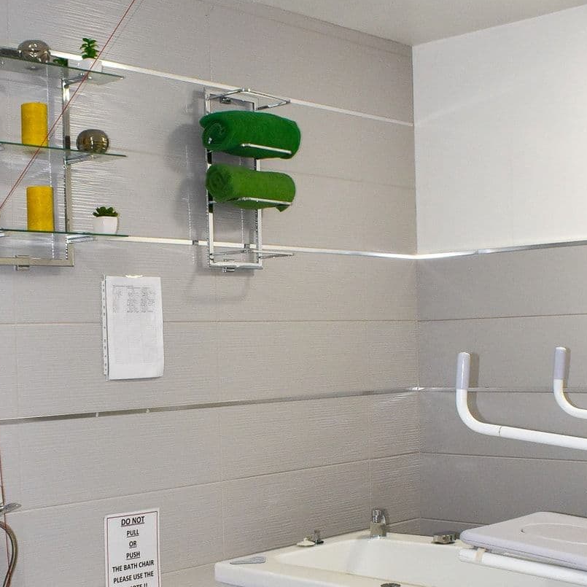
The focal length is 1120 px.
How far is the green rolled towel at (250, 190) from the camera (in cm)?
348.8
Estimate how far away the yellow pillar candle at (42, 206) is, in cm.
304.3
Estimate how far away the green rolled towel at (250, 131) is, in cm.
346.5
